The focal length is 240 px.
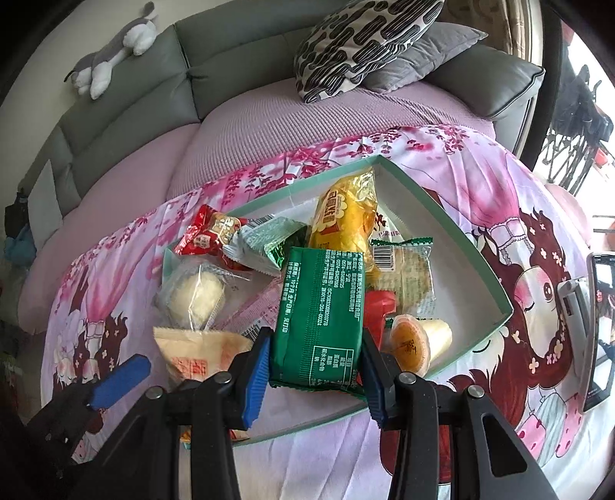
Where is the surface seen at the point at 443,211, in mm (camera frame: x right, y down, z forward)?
(126, -57, 196)

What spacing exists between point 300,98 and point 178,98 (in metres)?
0.60

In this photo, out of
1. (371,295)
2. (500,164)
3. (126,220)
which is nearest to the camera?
(371,295)

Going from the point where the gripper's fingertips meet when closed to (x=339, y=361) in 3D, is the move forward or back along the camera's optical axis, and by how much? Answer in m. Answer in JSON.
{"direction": "back", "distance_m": 0.031}

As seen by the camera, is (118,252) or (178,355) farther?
(118,252)

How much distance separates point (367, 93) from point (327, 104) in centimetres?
9.6

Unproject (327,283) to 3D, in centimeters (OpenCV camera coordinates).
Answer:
(0.7, 0.6, 11.4)

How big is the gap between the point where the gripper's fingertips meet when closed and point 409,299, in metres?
0.08

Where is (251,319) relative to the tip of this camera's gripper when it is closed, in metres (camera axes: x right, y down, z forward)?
(-0.046, -0.001, 0.042)

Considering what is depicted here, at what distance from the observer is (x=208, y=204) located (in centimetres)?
31.0

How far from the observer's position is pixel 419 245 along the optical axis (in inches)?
7.29

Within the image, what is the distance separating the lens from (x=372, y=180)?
19.0 cm

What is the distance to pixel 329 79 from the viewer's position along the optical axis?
378mm

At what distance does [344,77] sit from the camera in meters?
0.37

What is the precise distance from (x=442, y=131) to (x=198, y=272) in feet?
1.37

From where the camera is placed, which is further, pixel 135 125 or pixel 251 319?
pixel 135 125

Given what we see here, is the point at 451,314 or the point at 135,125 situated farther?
the point at 135,125

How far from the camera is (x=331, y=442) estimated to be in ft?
0.48

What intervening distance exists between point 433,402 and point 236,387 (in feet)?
0.22

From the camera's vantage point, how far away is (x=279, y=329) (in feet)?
0.35

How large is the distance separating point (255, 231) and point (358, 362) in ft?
0.51

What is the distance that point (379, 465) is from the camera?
12.8 centimetres

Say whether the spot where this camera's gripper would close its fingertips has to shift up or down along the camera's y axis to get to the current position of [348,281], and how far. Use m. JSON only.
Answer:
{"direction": "up", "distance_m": 0.031}

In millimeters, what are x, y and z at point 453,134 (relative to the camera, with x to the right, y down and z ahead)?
(244, -235, 302)

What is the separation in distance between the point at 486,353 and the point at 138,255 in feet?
1.50

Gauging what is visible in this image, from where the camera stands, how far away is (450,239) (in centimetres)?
19.7

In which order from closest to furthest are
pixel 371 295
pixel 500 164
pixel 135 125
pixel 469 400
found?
pixel 469 400
pixel 371 295
pixel 500 164
pixel 135 125
